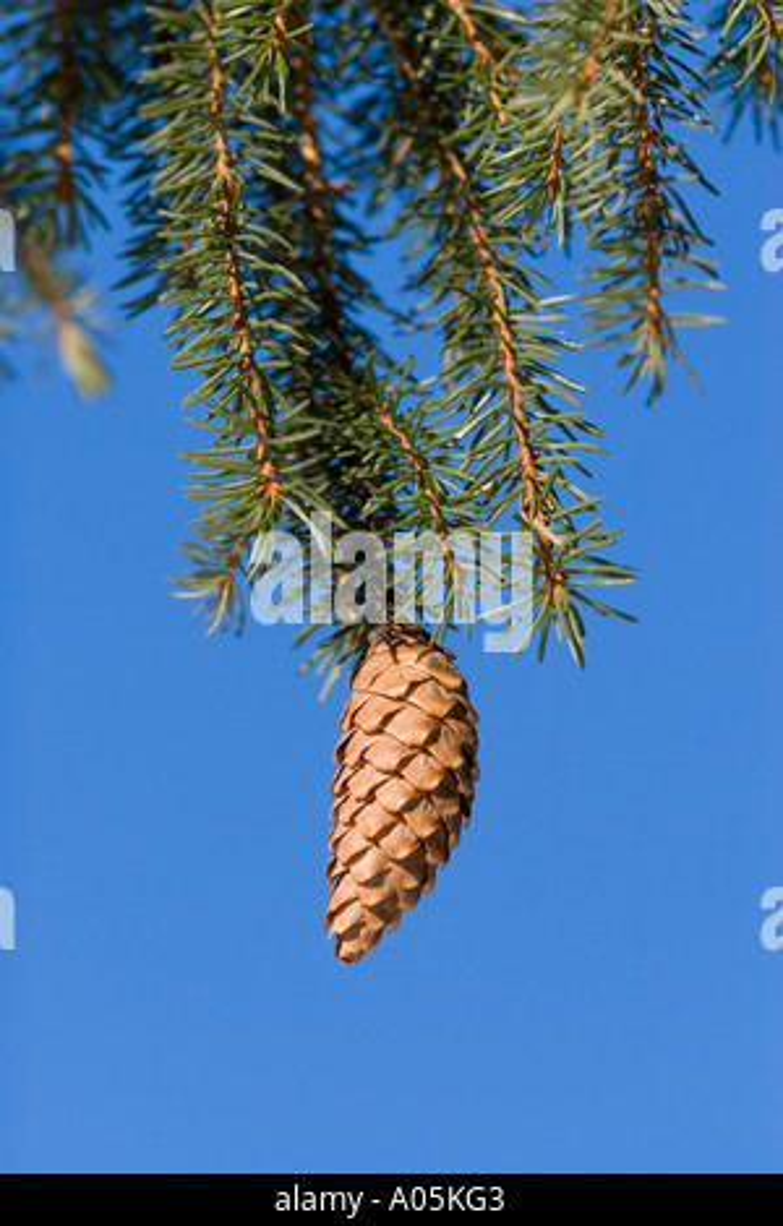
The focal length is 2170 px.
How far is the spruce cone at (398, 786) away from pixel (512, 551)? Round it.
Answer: About 3in
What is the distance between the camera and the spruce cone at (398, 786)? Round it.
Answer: About 23in
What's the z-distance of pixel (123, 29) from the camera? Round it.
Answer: About 26in
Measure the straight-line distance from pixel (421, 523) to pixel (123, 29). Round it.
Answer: About 8in
